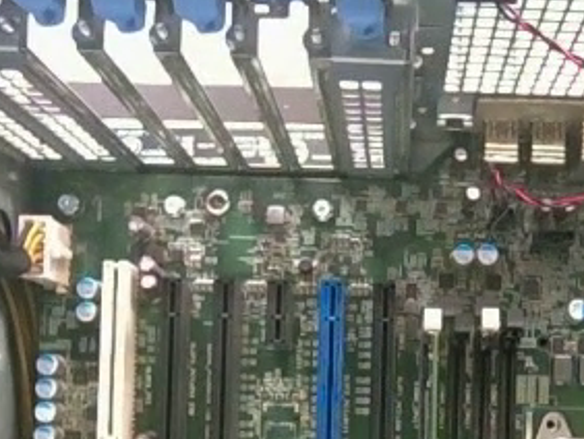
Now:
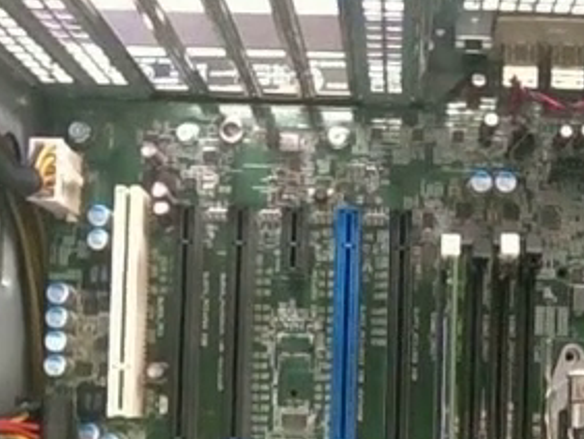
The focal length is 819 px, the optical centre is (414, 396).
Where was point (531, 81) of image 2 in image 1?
[511, 157]
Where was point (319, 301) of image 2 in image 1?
[304, 370]
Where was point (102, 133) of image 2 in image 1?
[91, 206]
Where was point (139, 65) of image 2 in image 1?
[126, 142]
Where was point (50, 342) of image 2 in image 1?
[40, 413]
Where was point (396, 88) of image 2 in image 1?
[379, 164]
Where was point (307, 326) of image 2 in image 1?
[292, 395]
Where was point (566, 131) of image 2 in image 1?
[546, 204]
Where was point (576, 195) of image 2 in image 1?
[557, 265]
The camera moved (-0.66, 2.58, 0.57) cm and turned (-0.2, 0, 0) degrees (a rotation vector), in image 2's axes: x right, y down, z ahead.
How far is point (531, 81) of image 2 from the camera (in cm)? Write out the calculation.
Match in image 1: (511, 157)
Lens distortion: small
Corrected for the turn = (511, 157) rotated by (0.2, 0, 0) degrees = (511, 154)
Disparity in y = 154 - 81 = 73 px
Pixels from centre = 154 - 396 = -242 px
Depth = (focal length * move down - pixels from centre * move ahead) / disparity = (819 * 2.58 - (-242) * 0.57) / 73 = (2113.02 - (-137.94)) / 73 = 2250.96 / 73 = 30.8 cm
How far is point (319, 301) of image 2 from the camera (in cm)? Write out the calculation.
Match in image 1: (304, 370)
Lens distortion: small
Corrected for the turn = (304, 370) rotated by (0.2, 0, 0) degrees = (304, 367)
Disparity in y = 367 - 301 = 66 px
Pixels from centre = 367 - 396 = -29 px
Depth = (focal length * move down - pixels from centre * move ahead) / disparity = (819 * 2.58 - (-29) * 0.57) / 66 = (2113.02 - (-16.53)) / 66 = 2129.55 / 66 = 32.3 cm
